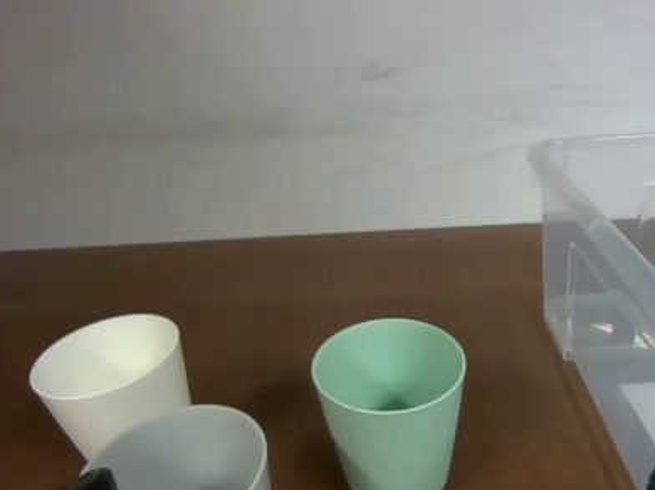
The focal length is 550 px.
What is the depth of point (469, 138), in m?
0.57
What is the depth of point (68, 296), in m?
0.55
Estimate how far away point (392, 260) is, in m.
0.56
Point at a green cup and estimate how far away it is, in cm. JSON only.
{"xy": [390, 363], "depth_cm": 31.4}
